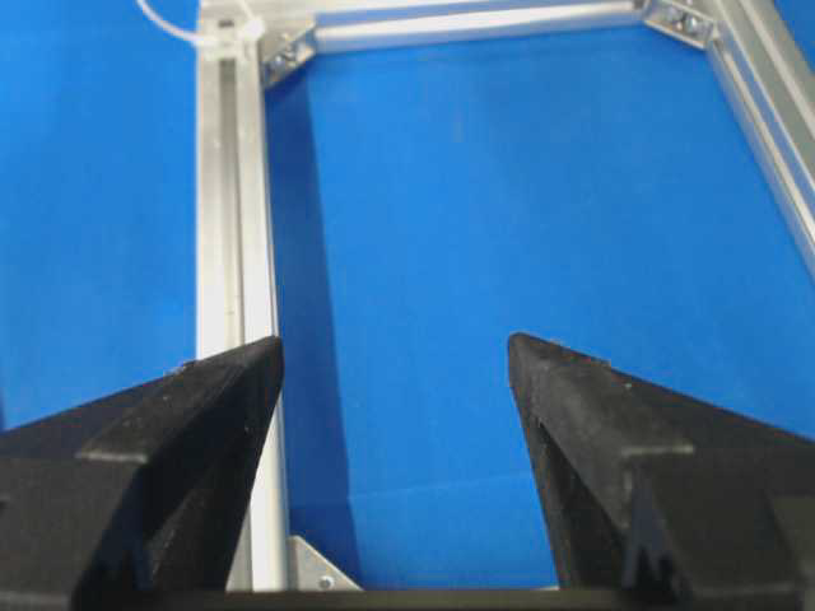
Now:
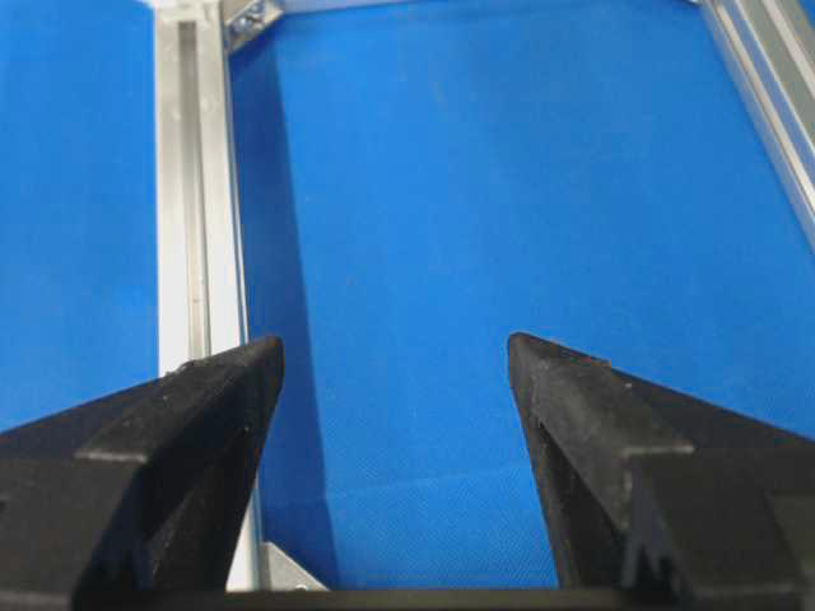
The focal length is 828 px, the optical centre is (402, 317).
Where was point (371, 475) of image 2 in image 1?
[392, 478]
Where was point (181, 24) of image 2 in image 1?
[222, 62]
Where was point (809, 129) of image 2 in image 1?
[807, 163]
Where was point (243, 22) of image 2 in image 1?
[279, 60]
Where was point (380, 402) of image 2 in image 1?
[401, 411]
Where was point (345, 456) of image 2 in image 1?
[368, 460]
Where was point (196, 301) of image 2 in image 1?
[232, 313]
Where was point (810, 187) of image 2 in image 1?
[809, 218]
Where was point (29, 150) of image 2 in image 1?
[78, 174]
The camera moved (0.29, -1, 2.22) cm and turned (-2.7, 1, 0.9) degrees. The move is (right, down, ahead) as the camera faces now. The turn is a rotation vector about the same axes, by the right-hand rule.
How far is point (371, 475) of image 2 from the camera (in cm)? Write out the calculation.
Same point in image 1: (392, 478)
Lens distortion: small
With the camera's turn undone = (392, 478) rotated by (2.7, -1, -0.9) degrees = (380, 438)
Disparity in y = 438 - 475 = -37 px
Pixels from centre = 438 - 317 = 121 px
Depth = (focal length * move down - pixels from centre * move ahead) / disparity = (828 * (-1) - 121 * 2.22) / (-37) = (-828 - 268.62) / (-37) = -1096.62 / (-37) = 29.6 cm
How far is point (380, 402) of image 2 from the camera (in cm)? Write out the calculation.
Same point in image 1: (401, 411)
Lens distortion: small
With the camera's turn undone = (401, 411) rotated by (2.7, -1, -0.9) degrees = (388, 372)
Disparity in y = 372 - 402 = -30 px
Pixels from centre = 372 - 317 = 55 px
Depth = (focal length * move down - pixels from centre * move ahead) / disparity = (828 * (-1) - 55 * 2.22) / (-30) = (-828 - 122.1) / (-30) = -950.1 / (-30) = 31.7 cm
